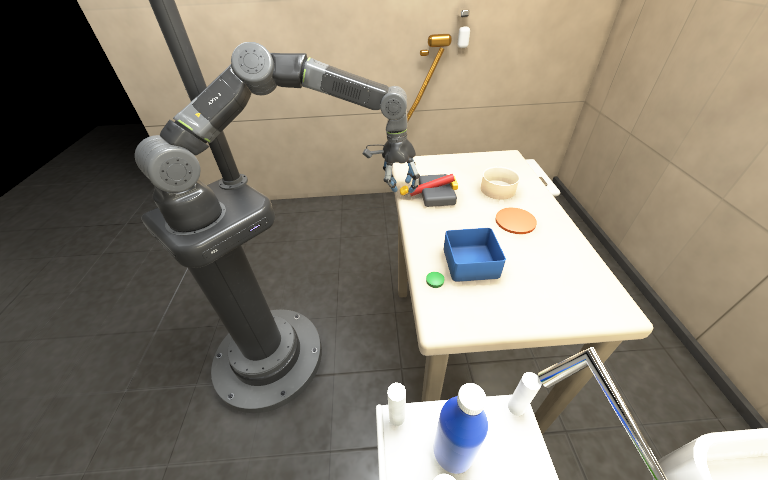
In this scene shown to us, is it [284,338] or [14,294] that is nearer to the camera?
[284,338]

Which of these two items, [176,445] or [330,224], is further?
[330,224]

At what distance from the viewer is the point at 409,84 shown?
1982mm

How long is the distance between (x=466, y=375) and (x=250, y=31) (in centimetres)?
202.1

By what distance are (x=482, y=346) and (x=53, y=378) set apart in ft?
6.284

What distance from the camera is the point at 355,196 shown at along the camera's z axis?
8.095 ft

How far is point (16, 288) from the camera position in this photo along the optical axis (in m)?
1.899

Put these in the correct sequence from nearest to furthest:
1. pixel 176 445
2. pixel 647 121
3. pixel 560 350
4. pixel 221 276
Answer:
pixel 221 276
pixel 176 445
pixel 560 350
pixel 647 121

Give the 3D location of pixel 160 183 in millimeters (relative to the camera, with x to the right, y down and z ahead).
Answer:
(-535, -135, 794)

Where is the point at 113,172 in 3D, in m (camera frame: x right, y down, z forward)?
(-2.323, -0.580, 2.847)

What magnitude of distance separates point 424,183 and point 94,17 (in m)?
1.944

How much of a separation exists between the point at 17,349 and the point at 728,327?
10.442 ft

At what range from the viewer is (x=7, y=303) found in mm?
1820

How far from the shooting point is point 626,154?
5.923 feet

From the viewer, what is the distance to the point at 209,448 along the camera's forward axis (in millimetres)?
1265

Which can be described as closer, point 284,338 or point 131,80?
point 284,338

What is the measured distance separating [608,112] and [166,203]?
223.7 centimetres

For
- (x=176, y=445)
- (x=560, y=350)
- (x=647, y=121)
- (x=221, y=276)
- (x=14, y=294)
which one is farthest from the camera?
(x=14, y=294)

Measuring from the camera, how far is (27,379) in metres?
1.492

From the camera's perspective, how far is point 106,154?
310.0 cm

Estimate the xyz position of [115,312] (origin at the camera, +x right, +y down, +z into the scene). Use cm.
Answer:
(-141.9, 38.3, 175.1)

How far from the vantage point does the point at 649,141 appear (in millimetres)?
1652

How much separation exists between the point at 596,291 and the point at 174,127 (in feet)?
3.496
